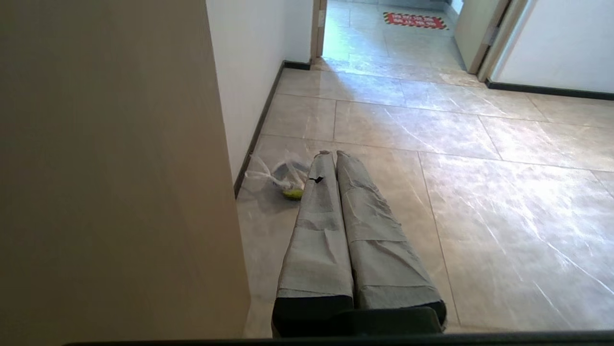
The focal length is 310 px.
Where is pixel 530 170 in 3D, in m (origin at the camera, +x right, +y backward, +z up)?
(1.036, -1.452, 0.036)

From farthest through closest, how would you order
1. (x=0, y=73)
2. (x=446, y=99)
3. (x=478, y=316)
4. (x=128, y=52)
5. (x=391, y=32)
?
(x=391, y=32)
(x=446, y=99)
(x=478, y=316)
(x=128, y=52)
(x=0, y=73)

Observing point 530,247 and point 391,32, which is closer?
point 530,247

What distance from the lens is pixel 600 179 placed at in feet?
4.721

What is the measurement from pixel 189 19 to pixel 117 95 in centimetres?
14.2

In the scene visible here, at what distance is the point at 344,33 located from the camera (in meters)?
2.671

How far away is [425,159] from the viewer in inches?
57.68

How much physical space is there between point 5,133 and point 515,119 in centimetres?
213.3

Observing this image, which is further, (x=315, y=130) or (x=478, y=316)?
(x=315, y=130)

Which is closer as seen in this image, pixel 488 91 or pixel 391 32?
pixel 488 91

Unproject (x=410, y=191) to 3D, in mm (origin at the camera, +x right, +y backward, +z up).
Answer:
(422, -1296, -56)

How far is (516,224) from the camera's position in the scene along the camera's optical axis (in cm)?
120.2

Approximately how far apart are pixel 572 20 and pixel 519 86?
0.418 meters

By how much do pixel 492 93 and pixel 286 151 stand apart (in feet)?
4.847

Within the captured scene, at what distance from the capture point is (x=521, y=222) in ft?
3.976

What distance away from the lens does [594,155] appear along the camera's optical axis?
1.571m

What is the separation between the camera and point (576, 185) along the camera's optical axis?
1393mm

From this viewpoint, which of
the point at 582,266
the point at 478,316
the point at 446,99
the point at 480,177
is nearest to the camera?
the point at 478,316

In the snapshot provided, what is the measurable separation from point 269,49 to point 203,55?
1300 millimetres

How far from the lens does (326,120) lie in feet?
5.418

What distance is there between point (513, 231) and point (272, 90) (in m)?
1.359

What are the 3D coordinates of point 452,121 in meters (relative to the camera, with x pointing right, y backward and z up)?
(0.794, -1.725, 0.316)

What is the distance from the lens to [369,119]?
1.691 metres
